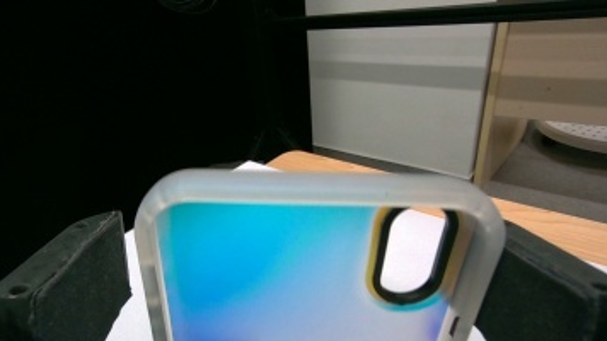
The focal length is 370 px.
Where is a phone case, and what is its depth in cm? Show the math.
Position in the image: (287, 331)
Edge pixels: (145, 288), (486, 288)
Size in the image = 486 - 145 = 341 px
Actual size: about 7.7 cm
Depth = focal length * actual size / size in the image = 370 * 7.7 / 341 = 8.4 cm
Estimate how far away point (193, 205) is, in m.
0.066
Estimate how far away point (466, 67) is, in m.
1.223
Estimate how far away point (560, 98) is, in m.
1.113
